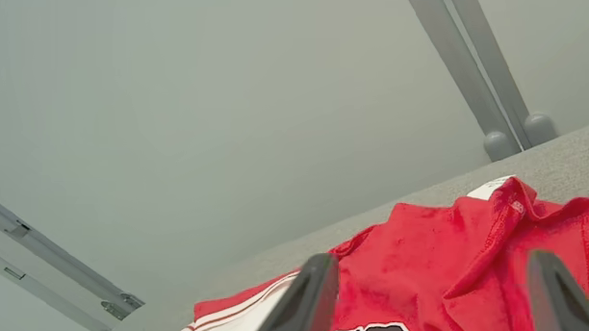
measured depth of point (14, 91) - 37 in
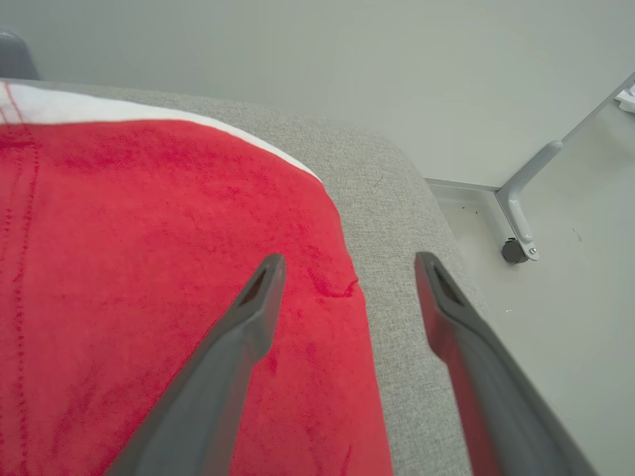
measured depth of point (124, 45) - 17 in
